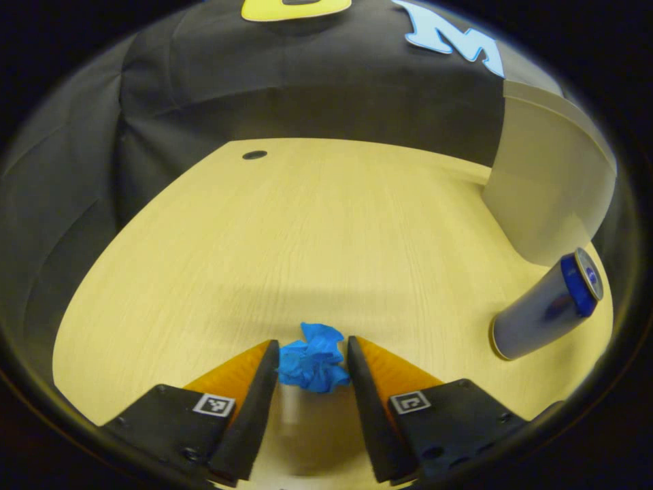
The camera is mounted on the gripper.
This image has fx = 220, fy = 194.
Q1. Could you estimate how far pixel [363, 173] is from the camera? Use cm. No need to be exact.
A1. ~37cm

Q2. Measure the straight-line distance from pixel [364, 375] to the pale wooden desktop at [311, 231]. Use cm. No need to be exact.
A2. ~19cm

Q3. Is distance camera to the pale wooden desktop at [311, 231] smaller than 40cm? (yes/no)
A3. yes

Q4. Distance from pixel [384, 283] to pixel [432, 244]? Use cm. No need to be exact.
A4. ~9cm

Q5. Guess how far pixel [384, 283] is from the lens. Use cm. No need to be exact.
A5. ~20cm

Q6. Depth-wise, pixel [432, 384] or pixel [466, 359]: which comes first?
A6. pixel [432, 384]

